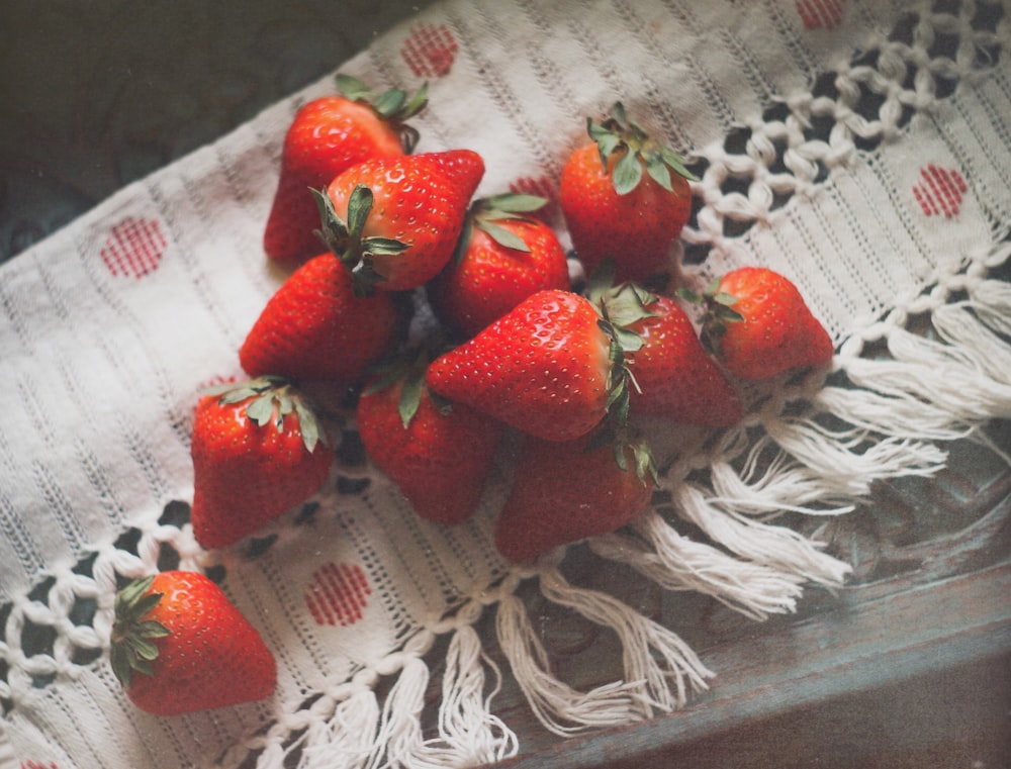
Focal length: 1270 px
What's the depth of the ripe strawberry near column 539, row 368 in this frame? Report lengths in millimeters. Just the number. 284
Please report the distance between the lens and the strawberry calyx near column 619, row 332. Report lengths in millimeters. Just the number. 294
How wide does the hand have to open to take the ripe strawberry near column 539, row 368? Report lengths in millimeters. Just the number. 32
